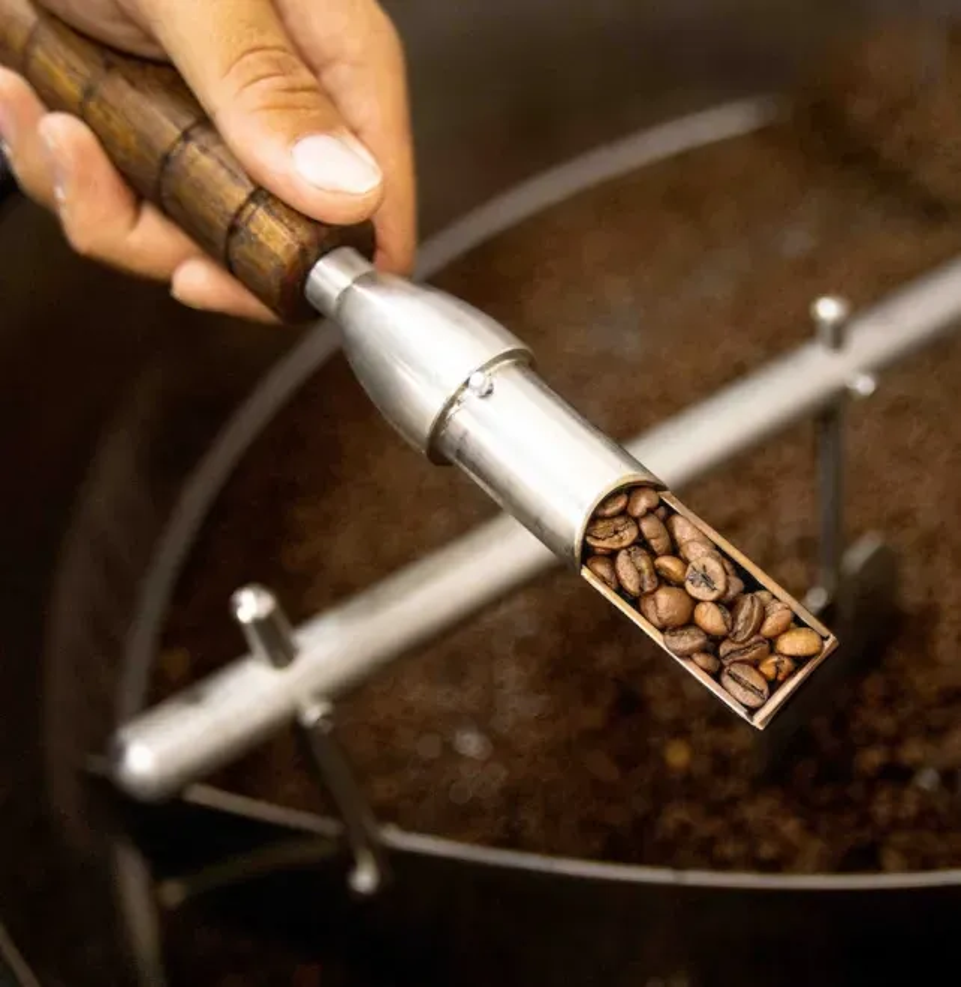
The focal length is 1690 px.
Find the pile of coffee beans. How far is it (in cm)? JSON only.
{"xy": [695, 595], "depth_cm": 42.5}
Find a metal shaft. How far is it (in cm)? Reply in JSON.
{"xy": [830, 456], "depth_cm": 64.8}
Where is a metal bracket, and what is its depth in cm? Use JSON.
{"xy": [315, 737], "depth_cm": 56.1}
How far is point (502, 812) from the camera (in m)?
0.713
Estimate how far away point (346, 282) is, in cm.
49.6
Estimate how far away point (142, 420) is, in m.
0.814
